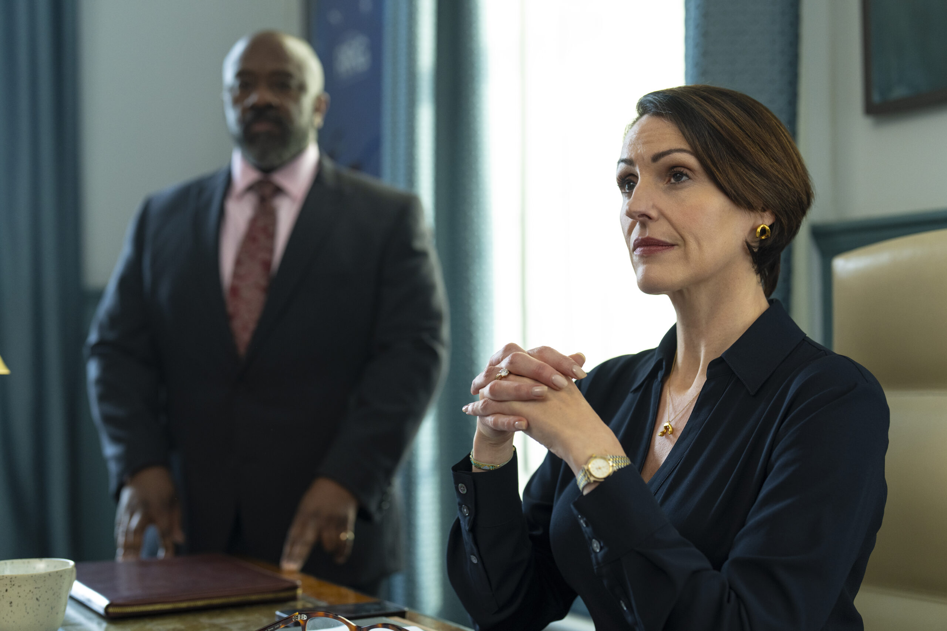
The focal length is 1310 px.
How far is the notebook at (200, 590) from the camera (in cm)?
189.9
